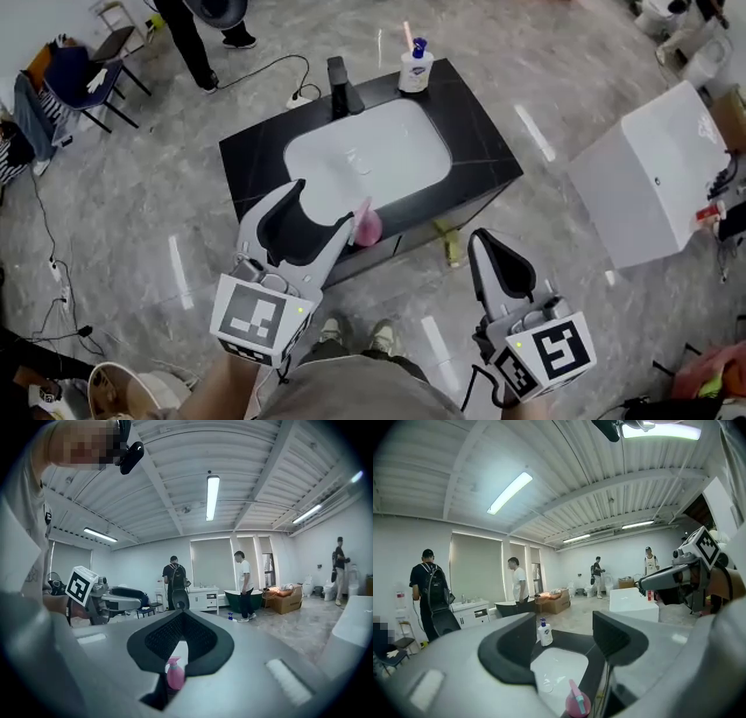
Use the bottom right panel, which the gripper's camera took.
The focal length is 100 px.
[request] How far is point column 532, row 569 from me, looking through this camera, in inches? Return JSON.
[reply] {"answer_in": 165.6}
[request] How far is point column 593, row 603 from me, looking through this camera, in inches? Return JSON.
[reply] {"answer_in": 128.9}
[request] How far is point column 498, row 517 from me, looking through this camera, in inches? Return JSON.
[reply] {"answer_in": 85.9}
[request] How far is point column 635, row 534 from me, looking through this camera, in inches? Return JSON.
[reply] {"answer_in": 130.5}
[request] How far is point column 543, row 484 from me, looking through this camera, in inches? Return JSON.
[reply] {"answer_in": 55.5}
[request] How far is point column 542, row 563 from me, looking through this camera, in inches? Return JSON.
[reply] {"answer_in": 175.7}
